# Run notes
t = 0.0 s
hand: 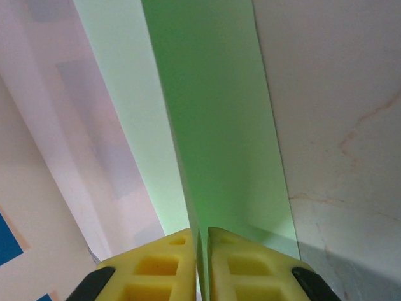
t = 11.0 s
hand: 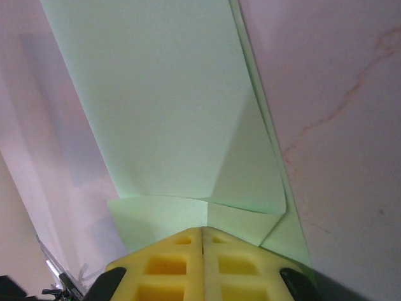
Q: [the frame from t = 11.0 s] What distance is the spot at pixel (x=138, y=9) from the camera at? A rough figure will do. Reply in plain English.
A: Estimated at 0.08 meters.
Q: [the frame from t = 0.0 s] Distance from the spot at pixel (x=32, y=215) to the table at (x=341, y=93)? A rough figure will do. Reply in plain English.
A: Close to 0.73 meters.
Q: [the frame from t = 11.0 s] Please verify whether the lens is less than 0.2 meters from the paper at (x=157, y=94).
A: yes
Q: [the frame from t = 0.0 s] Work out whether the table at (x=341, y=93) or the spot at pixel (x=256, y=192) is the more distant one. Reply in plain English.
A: The spot at pixel (x=256, y=192), it's more distant.
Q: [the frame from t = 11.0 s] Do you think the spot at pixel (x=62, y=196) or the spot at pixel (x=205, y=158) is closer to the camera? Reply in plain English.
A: The nearer one is the spot at pixel (x=205, y=158).
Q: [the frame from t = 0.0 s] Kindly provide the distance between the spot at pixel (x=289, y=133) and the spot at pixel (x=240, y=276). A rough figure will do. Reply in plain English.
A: I'd say 0.04 meters.
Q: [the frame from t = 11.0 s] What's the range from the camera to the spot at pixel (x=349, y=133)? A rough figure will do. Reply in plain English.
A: 0.05 meters.
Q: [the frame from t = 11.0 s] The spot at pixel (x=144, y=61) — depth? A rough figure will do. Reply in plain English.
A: Estimated at 0.08 meters.
